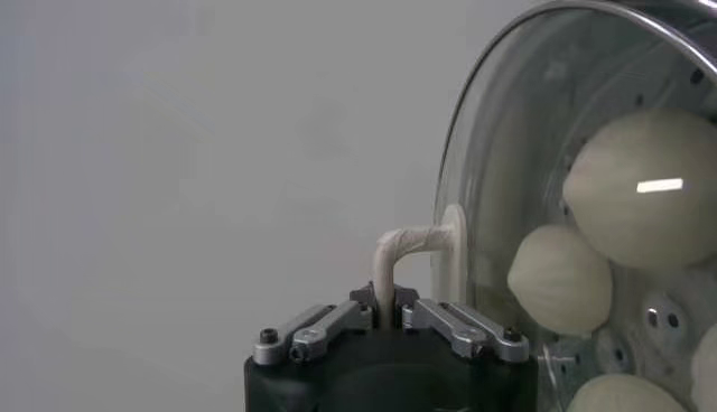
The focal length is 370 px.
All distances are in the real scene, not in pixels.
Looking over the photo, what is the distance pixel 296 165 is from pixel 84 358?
0.380 m

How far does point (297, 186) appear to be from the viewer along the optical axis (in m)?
0.524

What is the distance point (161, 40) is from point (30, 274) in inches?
14.10

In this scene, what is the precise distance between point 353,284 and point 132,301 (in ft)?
0.979

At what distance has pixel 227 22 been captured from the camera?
52.1 centimetres

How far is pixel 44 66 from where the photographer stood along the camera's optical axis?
48.8 centimetres

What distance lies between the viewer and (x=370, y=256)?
1.722ft

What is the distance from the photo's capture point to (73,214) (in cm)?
48.9

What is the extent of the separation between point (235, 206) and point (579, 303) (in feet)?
1.390

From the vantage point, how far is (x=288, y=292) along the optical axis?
0.511 m

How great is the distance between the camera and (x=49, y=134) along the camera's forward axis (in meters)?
0.487

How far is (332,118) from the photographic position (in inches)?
21.00

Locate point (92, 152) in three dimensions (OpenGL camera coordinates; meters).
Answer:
(-0.363, 0.074, -0.495)

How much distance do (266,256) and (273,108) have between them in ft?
0.688

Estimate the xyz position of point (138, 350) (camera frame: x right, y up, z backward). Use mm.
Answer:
(-297, -192, -489)

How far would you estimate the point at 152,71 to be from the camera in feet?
1.669

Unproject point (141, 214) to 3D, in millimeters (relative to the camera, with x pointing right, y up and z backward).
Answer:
(-298, -9, -498)

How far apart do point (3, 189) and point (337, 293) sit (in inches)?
18.04
